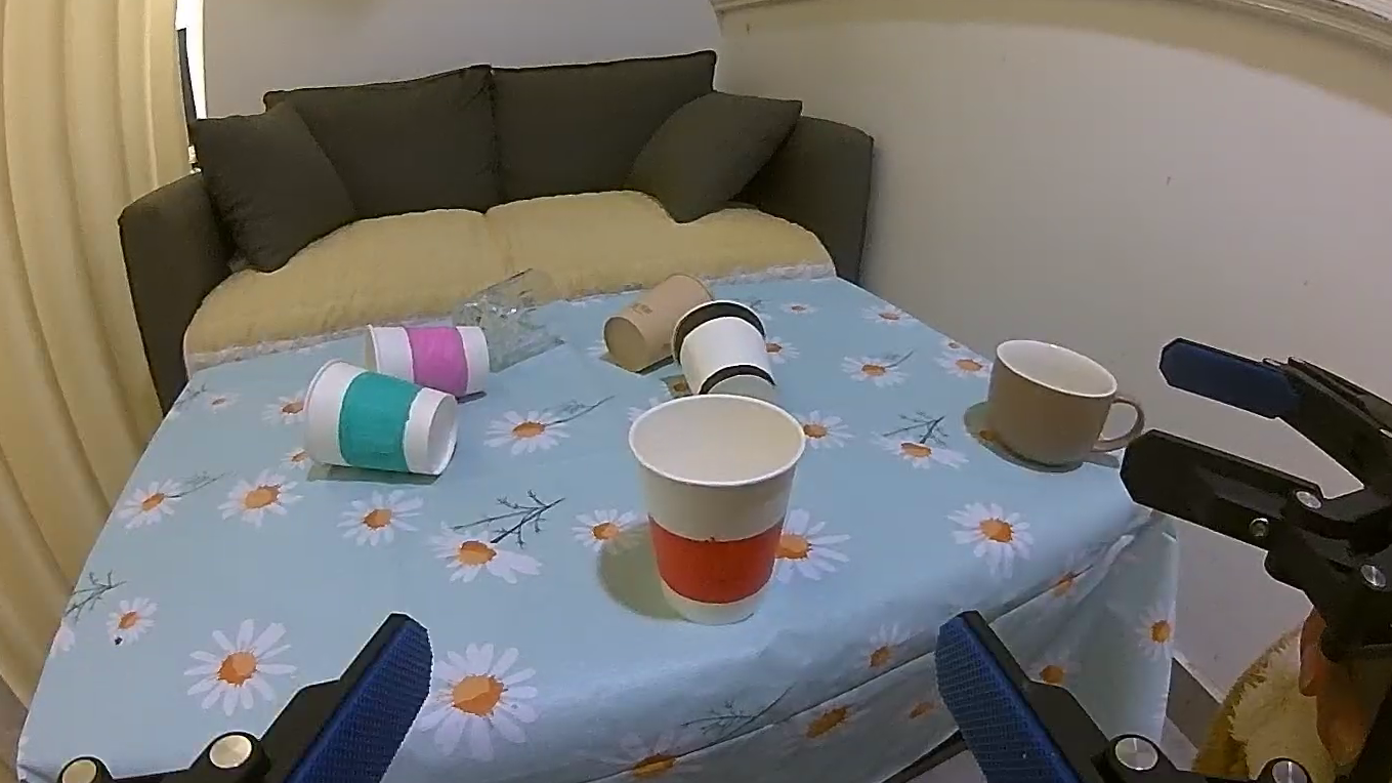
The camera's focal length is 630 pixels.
**Question:** Do you think the red-banded cup at (715, 458) is too wide for the gripper fingers if they open to 10 centimetres?
**Answer:** no

**Question:** left or right: which way does the red-banded cup at (715, 458) go to reach the beige mug at (1051, 399)?
**Answer:** right

**Question:** I need the teal-banded cup at (374, 421) at the beige mug at (1051, 399). Do I move it left or right in the picture?
**Answer:** right

